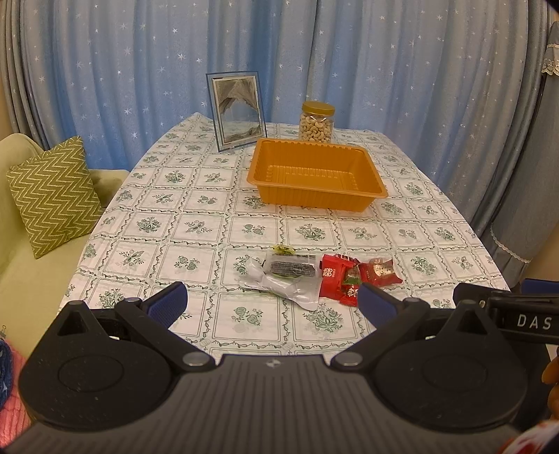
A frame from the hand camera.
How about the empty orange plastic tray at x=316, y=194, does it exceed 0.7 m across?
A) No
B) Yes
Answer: A)
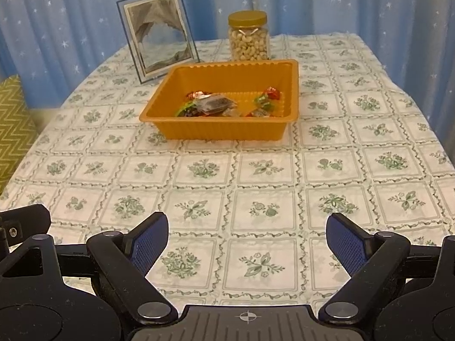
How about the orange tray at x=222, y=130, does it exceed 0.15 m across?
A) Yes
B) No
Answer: A)
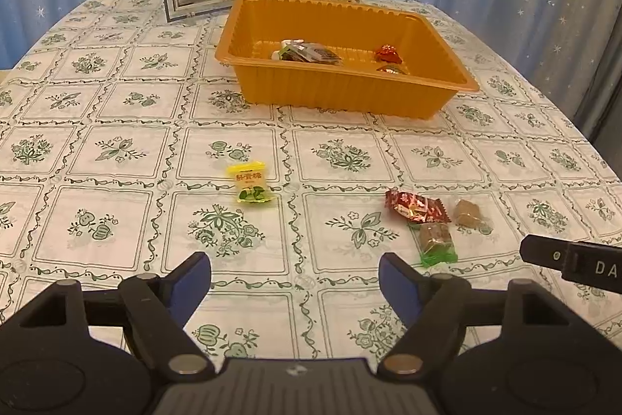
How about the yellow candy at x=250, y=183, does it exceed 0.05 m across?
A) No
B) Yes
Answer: A)
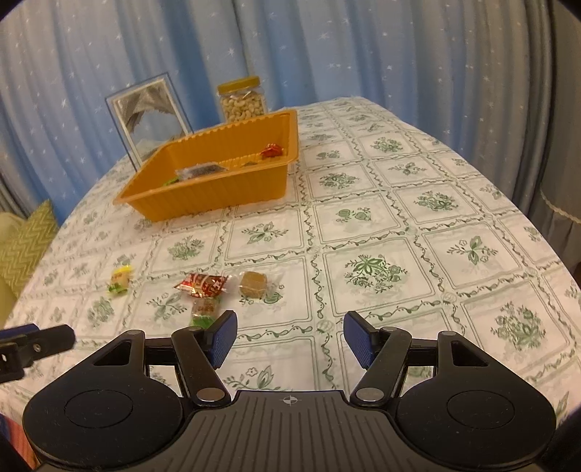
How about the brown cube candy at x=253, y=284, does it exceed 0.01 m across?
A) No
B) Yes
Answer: B)
